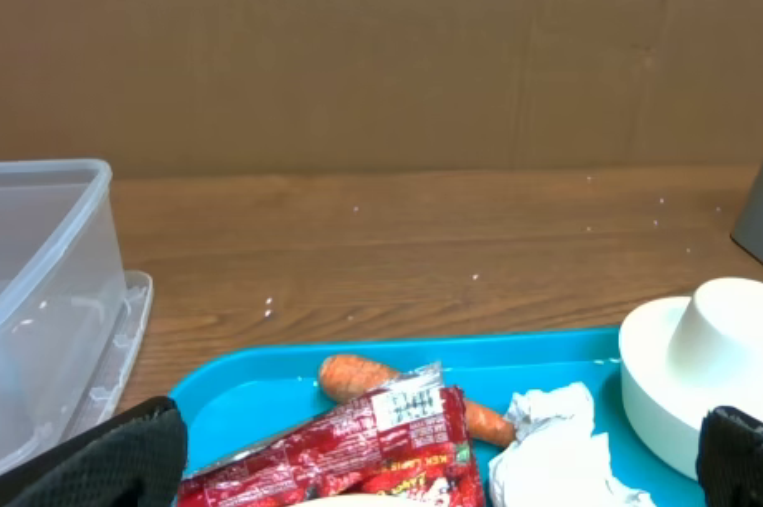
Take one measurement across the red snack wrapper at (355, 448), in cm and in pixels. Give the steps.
Real size ≈ 11.6 cm
Endpoints: (222, 459), (470, 440)
Apparent size = √((470 − 222)² + (459 − 440)²) = 249 px
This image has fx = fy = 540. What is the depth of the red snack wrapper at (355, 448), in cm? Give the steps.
Distance = focal length × real size / apparent size = 540 × 11.6 / 249 = 25.2 cm
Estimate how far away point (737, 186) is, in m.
0.63
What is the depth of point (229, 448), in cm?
28.7
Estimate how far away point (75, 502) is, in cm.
6.8
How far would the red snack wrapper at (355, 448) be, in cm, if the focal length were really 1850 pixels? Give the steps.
Distance = focal length × real size / apparent size = 1850 × 11.6 / 249 = 86.2 cm
